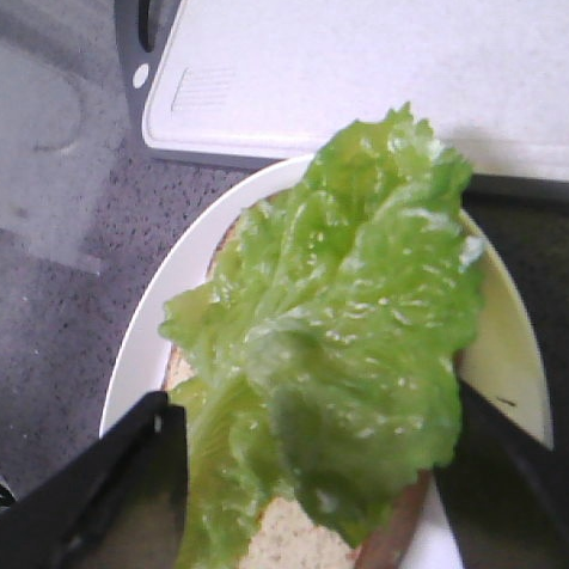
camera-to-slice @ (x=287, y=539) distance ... 164 mm
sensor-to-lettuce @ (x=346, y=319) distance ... 124 mm
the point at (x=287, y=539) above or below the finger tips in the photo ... below
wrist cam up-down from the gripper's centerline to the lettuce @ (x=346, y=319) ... up 17 mm
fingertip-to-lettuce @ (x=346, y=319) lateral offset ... right 8 mm
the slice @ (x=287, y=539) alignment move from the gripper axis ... left 5 mm, then down 57 mm
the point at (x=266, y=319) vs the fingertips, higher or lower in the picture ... higher
